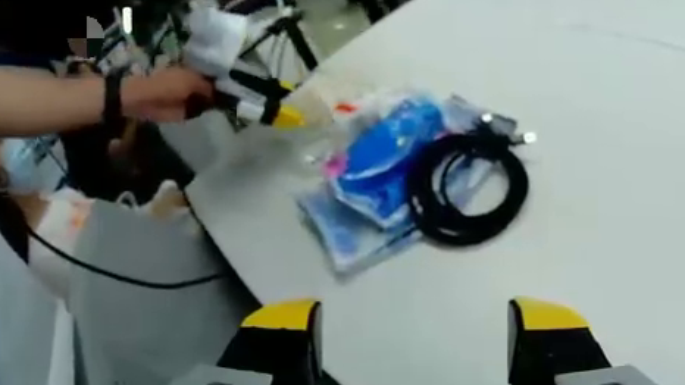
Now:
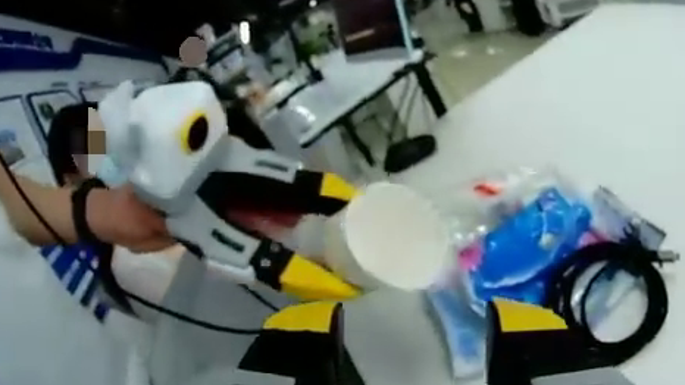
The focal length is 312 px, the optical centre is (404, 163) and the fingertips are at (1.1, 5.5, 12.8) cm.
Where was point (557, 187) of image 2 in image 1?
[411, 99]
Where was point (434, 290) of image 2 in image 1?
[306, 196]
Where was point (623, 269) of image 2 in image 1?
[480, 157]
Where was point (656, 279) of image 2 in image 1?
[514, 163]
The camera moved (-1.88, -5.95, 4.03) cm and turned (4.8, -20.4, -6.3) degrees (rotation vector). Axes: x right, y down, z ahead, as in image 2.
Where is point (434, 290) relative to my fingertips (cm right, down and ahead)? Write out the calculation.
Match in image 1: (306, 196)
Lens distortion: too large to triangulate
Depth ≈ 26.9 cm
Right of the camera ≈ 2.8 cm
Down from the camera ≈ 11.7 cm
Offset = (right, down, depth) - fingertips = (2.8, 11.7, 26.9) - (1.1, 5.5, 12.8) = (1.7, 6.2, 14.1) cm
Between the fingers? no
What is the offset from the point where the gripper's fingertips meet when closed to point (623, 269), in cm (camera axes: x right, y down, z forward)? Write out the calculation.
Match in image 1: (480, 157)
Lens distortion: too large to triangulate
Depth ≈ 20.2 cm
Right of the camera ≈ 18.4 cm
Down from the camera ≈ 8.9 cm
Offset = (right, down, depth) - fingertips = (18.4, 8.9, 20.2) - (1.1, 5.5, 12.8) = (17.3, 3.4, 7.4) cm
Between the fingers? no
